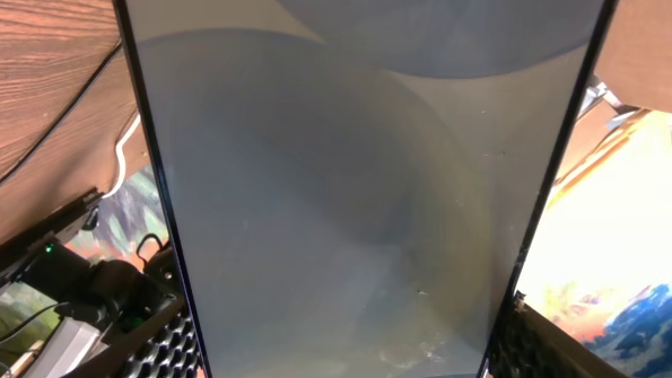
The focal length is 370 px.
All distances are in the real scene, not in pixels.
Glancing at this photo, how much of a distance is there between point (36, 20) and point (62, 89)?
0.097 meters

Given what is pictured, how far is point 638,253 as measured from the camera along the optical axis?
1.019 metres

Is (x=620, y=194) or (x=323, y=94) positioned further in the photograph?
(x=620, y=194)

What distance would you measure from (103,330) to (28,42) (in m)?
0.370

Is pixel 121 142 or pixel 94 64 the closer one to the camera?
pixel 94 64

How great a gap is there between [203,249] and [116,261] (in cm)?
51.7

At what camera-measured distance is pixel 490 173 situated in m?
0.067

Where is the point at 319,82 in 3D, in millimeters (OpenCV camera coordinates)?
(-3, -17, 60)

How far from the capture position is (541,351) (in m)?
0.083

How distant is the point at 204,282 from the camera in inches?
3.12

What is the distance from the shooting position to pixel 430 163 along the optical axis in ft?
0.218

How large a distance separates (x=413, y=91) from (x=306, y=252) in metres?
0.038

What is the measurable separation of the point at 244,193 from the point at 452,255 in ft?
0.144

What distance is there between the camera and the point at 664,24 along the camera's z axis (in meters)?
0.541

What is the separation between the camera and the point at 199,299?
0.268 ft

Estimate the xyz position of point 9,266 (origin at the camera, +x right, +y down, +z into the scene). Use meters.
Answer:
(-0.393, 0.094, 0.432)

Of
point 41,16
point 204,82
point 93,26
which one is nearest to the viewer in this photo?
point 204,82

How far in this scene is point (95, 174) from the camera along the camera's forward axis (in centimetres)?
56.4

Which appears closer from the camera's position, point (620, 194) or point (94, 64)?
point (94, 64)

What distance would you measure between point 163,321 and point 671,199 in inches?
49.88

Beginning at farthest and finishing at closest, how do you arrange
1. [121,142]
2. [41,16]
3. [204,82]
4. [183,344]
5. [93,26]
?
[121,142]
[93,26]
[41,16]
[183,344]
[204,82]

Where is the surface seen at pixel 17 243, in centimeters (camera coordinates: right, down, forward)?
(-40.3, 6.8, 45.4)

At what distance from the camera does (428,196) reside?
70 millimetres
